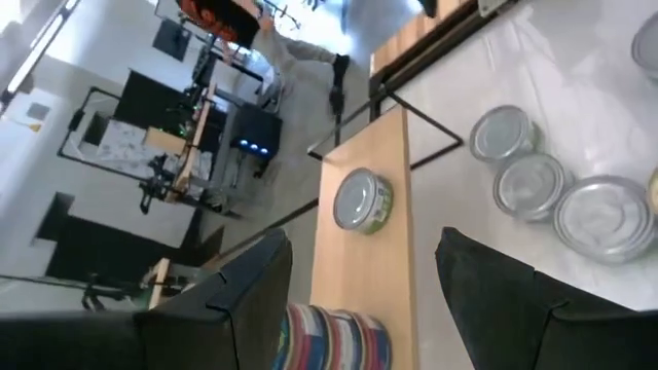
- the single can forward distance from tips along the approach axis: 304 millimetres
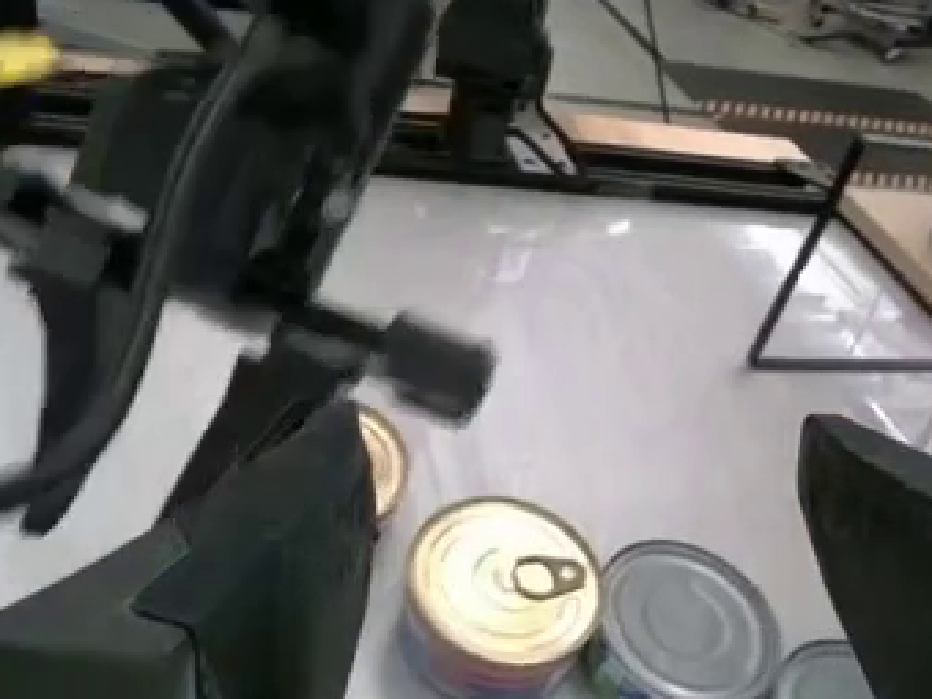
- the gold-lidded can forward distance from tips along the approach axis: 209 millimetres
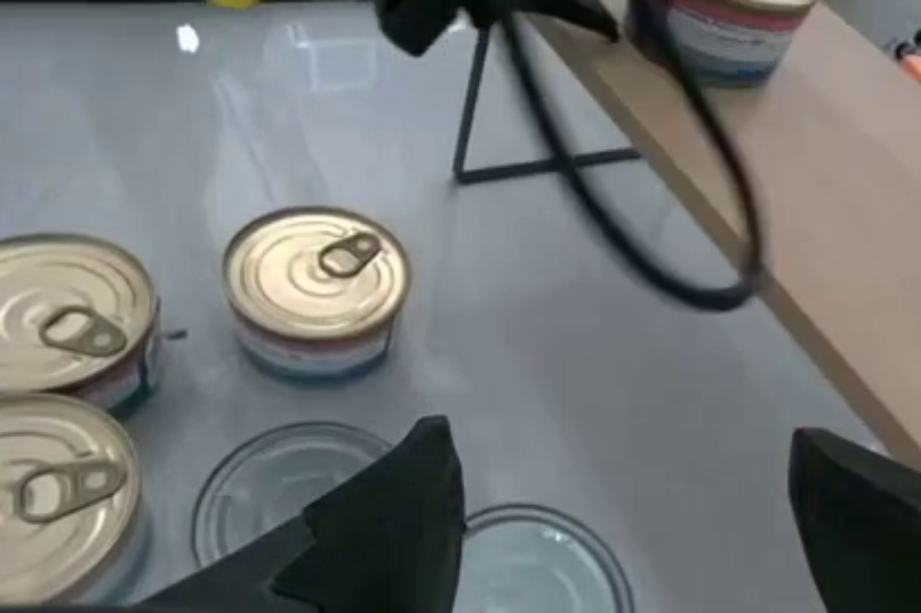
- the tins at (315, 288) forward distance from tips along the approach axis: 233 millimetres
